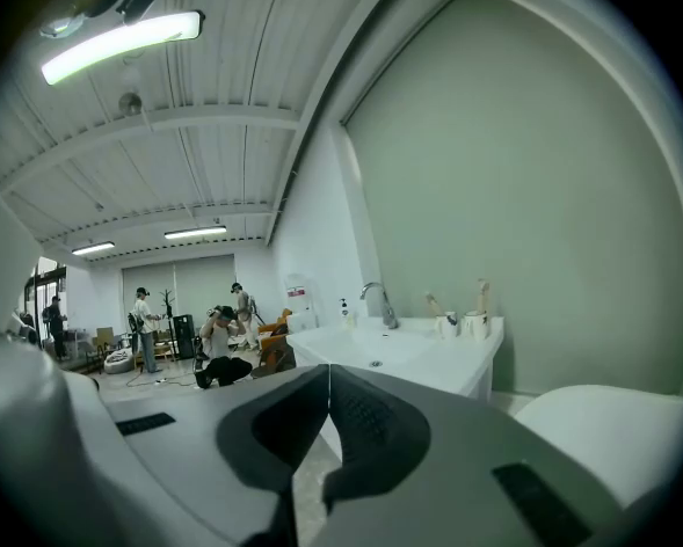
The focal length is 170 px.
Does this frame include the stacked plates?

no

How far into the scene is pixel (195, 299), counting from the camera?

11.1 feet

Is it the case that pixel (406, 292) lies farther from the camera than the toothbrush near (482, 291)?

yes

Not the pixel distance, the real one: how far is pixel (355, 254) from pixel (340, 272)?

0.9 feet

